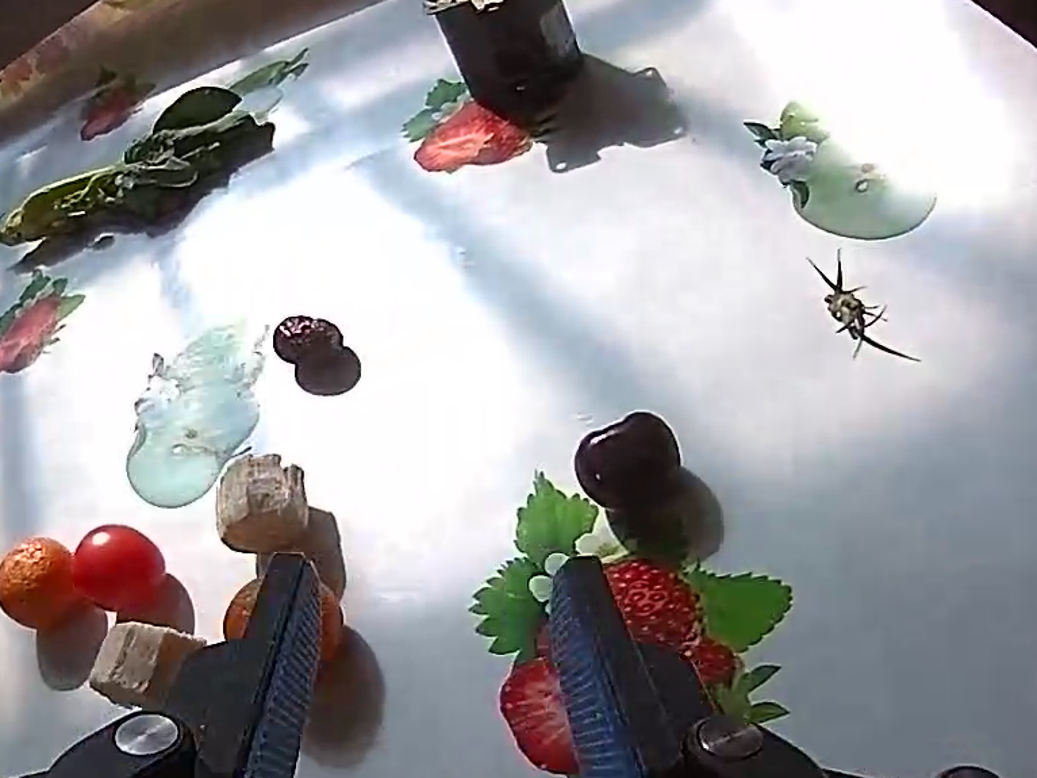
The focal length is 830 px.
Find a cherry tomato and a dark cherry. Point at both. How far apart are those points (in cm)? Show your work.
Cherry tomato: at (114, 564), depth: about 24.7 cm
Dark cherry: at (625, 462), depth: about 20.2 cm
Offset across the image: about 15.5 cm
Depth offset = 24.7 - 20.2 = 4.5 cm
Distance = sqrt(offset across the image^2 + depth offset^2) = sqrt(15.5^2 + 4.5^2) = 16.1 cm
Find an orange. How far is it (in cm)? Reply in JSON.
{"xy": [38, 596], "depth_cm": 25.5}
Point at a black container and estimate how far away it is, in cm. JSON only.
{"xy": [519, 58], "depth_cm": 34.8}
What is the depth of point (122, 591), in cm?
24.7
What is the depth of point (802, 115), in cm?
28.2
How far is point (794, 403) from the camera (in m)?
0.213
